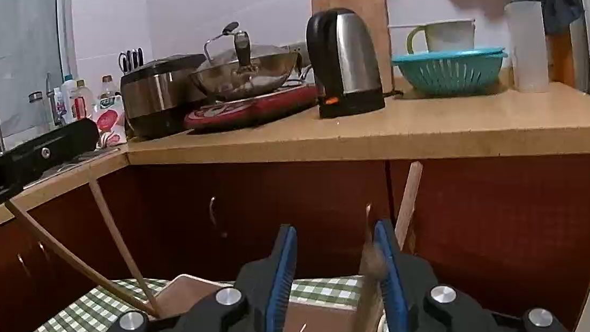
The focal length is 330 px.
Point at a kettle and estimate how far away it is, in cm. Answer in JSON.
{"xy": [341, 52], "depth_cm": 65.1}
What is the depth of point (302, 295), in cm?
45.8
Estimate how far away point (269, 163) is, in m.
0.599
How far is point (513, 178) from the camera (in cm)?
42.9
